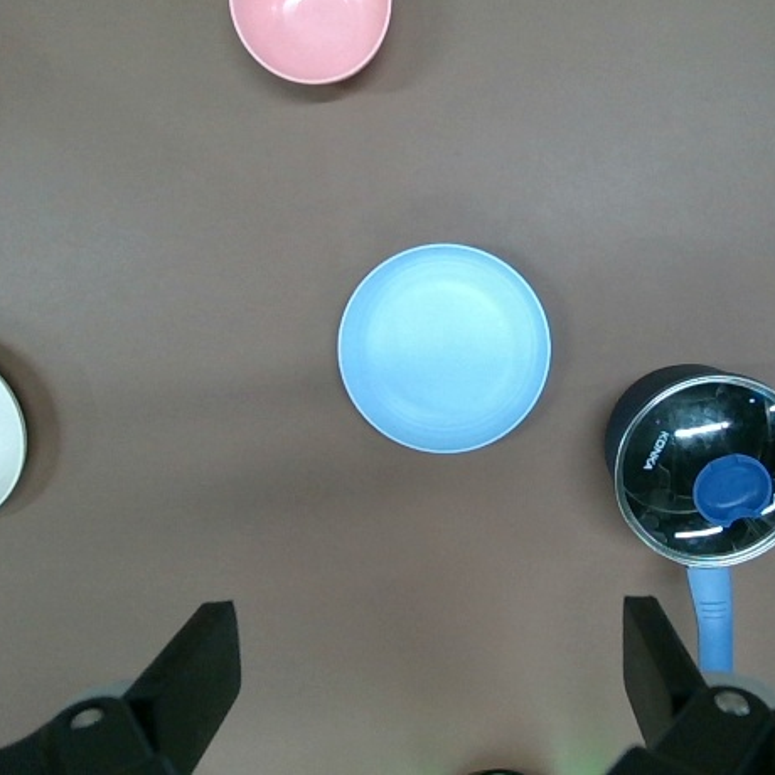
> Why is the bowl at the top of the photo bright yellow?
The bowl at the top is actually pink, not yellow.
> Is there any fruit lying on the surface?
No, none is visible.
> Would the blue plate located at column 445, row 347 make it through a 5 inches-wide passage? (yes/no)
no
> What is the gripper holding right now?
Nothing, its jaws are open and empty.
